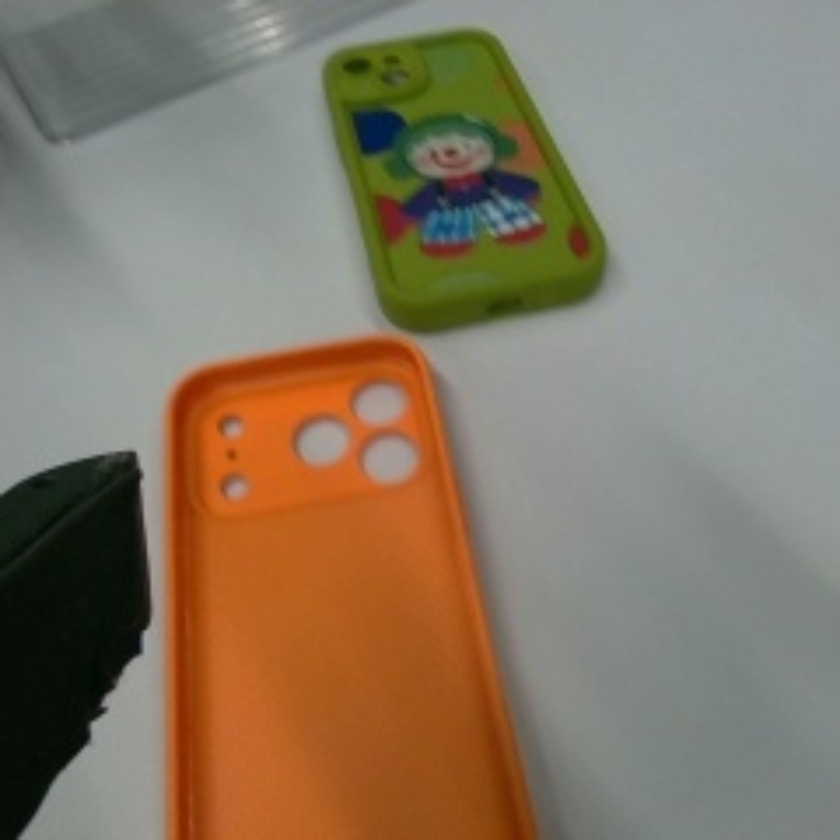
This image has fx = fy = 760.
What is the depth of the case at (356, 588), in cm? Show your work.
Real size ≈ 7.7 cm
Edges: (169, 588), (477, 588)
Apparent size = 477 − 169 = 308 px
Depth = focal length × real size / apparent size = 760 × 7.7 / 308 = 19.0 cm
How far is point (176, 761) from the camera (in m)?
0.17
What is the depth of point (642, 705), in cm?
17.6
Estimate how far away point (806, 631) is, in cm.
18.3
